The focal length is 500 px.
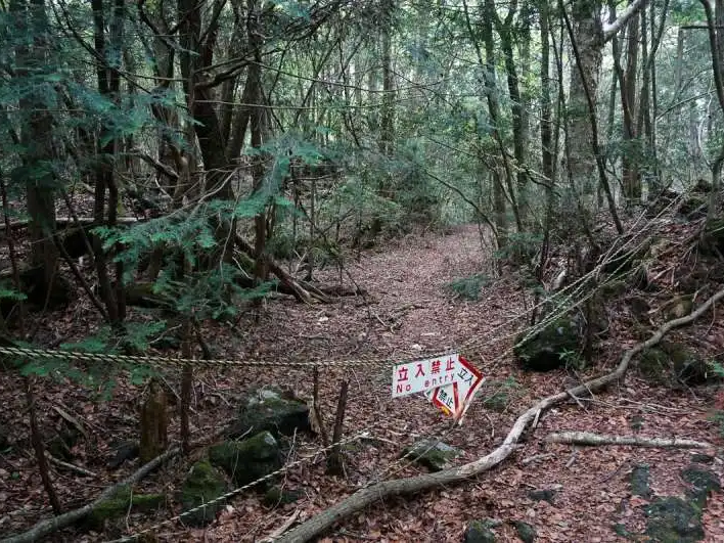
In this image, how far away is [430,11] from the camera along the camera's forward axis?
864cm

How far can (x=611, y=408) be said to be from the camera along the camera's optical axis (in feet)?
16.3

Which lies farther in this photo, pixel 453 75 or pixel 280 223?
pixel 280 223

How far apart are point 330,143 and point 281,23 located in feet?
5.15

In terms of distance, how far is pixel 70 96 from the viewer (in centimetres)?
373

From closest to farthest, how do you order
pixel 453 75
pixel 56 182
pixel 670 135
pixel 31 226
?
1. pixel 56 182
2. pixel 31 226
3. pixel 453 75
4. pixel 670 135

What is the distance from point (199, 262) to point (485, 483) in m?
4.18

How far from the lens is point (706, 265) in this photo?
20.1 ft

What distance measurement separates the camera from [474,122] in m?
7.61

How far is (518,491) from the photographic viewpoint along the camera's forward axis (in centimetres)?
394

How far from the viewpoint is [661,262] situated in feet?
21.6

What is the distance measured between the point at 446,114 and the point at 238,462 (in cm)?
619

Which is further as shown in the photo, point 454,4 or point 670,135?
point 670,135

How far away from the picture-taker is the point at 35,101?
355 centimetres

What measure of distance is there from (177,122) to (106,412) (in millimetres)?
4643

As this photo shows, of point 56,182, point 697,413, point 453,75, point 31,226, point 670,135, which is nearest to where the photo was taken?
point 56,182

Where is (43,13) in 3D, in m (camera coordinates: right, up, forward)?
(-2.22, 1.79, 3.52)

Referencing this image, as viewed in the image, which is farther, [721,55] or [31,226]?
[721,55]

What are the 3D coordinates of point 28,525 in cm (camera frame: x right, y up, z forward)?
(-248, -189, 376)

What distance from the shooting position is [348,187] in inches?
344

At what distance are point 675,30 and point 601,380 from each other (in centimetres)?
1830

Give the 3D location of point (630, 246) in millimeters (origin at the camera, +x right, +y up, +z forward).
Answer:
(3887, 356, 7155)

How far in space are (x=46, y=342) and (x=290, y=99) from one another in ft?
18.9
